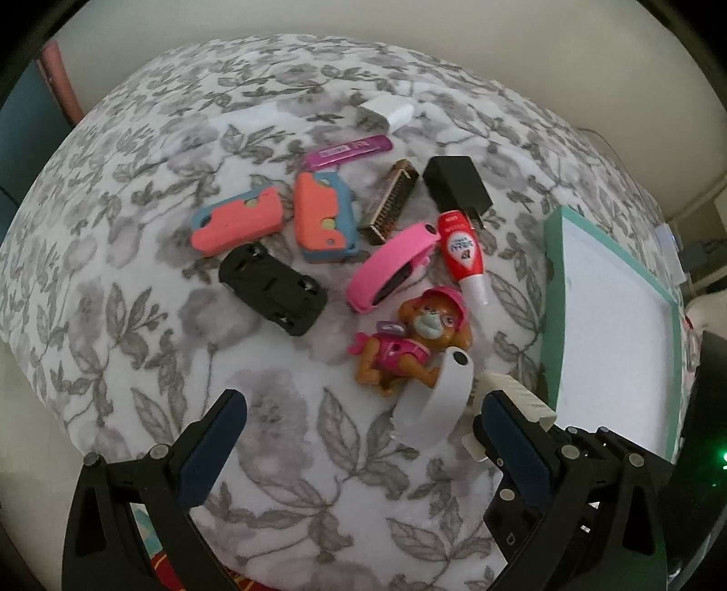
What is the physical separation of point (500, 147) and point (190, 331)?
1.131 ft

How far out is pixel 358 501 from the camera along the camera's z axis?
5.97 inches

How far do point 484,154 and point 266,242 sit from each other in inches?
9.44

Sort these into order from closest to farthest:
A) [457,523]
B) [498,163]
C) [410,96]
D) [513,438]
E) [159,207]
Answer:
[513,438], [457,523], [159,207], [498,163], [410,96]

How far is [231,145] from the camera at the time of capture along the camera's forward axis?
0.219 metres

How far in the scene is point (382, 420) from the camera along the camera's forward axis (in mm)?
169

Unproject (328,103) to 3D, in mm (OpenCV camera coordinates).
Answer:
(-37, -226, 240)

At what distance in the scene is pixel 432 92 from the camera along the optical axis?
270 mm

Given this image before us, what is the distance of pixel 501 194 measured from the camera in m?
0.234

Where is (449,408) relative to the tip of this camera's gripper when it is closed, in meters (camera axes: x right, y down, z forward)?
(0.044, 0.013, 0.000)

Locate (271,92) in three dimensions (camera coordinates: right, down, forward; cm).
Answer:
(-11.3, -27.5, 25.4)

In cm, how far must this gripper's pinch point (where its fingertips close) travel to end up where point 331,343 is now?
5.5

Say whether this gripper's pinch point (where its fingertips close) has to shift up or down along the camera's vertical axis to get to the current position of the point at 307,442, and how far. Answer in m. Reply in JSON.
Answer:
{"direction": "down", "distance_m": 0.047}

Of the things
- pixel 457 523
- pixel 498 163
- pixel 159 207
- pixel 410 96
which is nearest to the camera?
pixel 457 523

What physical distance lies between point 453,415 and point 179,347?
0.596 ft

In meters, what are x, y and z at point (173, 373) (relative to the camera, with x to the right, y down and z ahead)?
(-0.133, 0.043, 0.161)

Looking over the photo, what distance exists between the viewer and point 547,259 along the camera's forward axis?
0.216 metres

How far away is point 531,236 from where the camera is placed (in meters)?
0.225

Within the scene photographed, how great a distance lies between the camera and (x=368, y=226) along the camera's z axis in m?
0.184

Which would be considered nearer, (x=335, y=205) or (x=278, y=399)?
(x=278, y=399)

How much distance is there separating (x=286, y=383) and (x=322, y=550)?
12.3 centimetres

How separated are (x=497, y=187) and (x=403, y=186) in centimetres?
10.9

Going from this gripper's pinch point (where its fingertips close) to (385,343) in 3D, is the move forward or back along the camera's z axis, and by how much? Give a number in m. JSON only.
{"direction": "forward", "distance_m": 0.031}

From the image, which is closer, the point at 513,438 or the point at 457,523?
the point at 513,438

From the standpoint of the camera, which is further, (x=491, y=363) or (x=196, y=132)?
(x=196, y=132)

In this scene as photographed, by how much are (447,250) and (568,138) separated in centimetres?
39.0

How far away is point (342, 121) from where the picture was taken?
242 mm
